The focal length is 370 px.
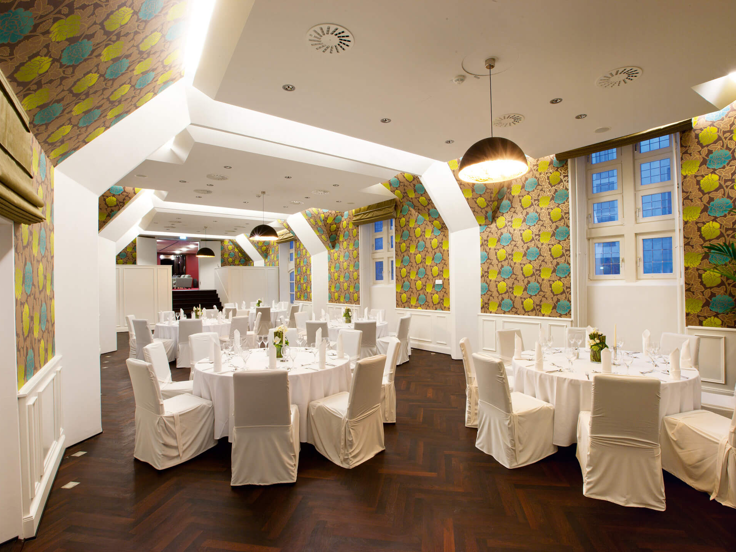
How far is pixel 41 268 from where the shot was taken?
318 centimetres

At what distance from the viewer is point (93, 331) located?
4.10 metres

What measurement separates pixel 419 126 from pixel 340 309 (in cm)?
754

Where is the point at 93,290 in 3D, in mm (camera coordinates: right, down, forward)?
(-2944, 156, 4125)

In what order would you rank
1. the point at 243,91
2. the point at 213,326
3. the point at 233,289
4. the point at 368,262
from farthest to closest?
the point at 233,289 → the point at 368,262 → the point at 213,326 → the point at 243,91

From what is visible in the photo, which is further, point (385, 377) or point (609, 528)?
point (385, 377)

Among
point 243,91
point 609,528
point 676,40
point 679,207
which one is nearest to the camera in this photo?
point 609,528

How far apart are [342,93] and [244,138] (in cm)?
219

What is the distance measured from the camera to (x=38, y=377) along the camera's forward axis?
2.81m

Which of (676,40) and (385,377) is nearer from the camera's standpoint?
(676,40)

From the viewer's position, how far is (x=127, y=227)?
9.21 metres

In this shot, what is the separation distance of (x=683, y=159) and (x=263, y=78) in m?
5.18

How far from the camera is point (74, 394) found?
380 centimetres

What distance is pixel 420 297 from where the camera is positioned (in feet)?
27.9

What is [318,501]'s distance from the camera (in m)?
2.68

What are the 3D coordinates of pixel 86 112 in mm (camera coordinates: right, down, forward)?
(-2118, -1235, 2892)

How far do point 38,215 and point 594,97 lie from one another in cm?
477

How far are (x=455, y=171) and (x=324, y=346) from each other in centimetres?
419

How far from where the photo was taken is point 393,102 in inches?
149

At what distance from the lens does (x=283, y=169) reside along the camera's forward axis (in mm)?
6154

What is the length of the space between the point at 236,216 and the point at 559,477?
10704mm

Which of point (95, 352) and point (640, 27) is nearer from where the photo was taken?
point (640, 27)

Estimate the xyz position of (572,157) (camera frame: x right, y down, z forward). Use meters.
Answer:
(3.12, -1.80, 5.56)
